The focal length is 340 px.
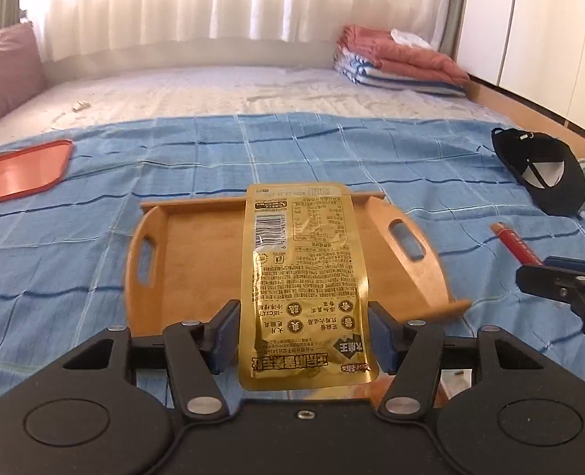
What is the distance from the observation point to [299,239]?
173 mm

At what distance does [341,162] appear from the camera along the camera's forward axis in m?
0.659

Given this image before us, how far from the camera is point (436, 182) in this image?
0.627 m

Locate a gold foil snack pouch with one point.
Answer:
(303,276)

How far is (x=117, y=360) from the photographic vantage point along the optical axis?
7.5 centimetres

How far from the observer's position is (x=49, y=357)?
261 mm

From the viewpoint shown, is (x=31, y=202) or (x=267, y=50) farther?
(x=267, y=50)

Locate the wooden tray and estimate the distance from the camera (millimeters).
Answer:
(189,265), 388 millimeters

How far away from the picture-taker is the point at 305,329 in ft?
0.470

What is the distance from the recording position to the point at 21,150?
0.629 metres

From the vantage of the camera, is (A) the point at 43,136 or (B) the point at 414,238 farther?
(A) the point at 43,136

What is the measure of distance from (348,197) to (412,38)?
160.9 centimetres

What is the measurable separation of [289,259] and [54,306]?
316 mm

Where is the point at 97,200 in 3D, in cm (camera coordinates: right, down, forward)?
(-31.9, -5.8, 48.4)

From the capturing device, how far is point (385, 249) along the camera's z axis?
446 millimetres

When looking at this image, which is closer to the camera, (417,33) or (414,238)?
(414,238)

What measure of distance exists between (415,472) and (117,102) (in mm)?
1197

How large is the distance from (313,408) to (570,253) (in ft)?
2.139

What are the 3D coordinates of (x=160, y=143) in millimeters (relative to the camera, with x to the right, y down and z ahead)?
(-284, -198, 668)

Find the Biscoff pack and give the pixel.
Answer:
(514, 242)
